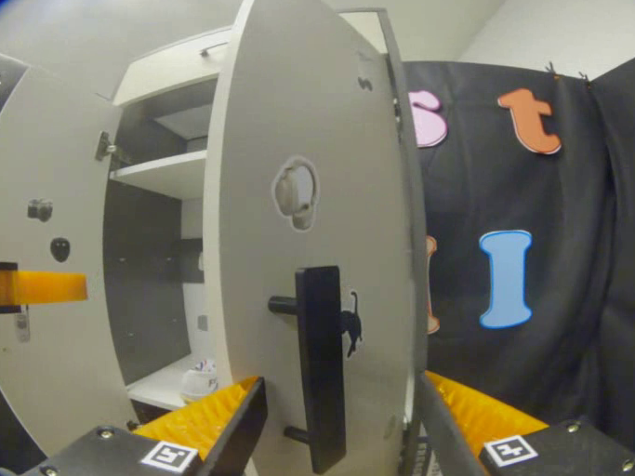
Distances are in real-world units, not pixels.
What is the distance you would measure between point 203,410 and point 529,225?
87.0 centimetres

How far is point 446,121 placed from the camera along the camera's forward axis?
0.776 m

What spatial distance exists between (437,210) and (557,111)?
2.000 ft

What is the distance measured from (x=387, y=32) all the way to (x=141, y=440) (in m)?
0.588

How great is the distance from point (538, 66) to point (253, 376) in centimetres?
142.3

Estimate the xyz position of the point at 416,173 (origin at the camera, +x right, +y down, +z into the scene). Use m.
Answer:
(0.118, -0.090, 0.340)

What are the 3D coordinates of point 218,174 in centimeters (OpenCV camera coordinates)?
(-5.1, -3.8, 14.5)

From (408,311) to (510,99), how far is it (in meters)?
0.883

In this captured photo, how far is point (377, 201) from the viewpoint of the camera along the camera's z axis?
288 mm

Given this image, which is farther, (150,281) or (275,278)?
(150,281)

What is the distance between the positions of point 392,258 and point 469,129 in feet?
2.307

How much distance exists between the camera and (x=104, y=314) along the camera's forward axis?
406 mm

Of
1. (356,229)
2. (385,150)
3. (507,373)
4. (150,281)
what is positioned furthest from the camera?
(507,373)

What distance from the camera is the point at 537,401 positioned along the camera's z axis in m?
0.612

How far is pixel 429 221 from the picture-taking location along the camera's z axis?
0.774 m

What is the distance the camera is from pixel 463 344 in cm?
71.3

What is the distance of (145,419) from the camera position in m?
0.413

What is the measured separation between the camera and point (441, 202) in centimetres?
76.6

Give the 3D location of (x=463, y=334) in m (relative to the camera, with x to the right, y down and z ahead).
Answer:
(0.404, 0.300, 0.716)

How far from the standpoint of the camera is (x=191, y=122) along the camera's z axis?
59.8 centimetres

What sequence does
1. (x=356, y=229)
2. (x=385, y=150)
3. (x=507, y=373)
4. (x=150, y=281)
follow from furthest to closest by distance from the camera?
1. (x=507, y=373)
2. (x=150, y=281)
3. (x=385, y=150)
4. (x=356, y=229)

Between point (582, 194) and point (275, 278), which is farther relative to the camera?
point (582, 194)

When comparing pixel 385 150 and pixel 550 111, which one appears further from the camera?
pixel 550 111
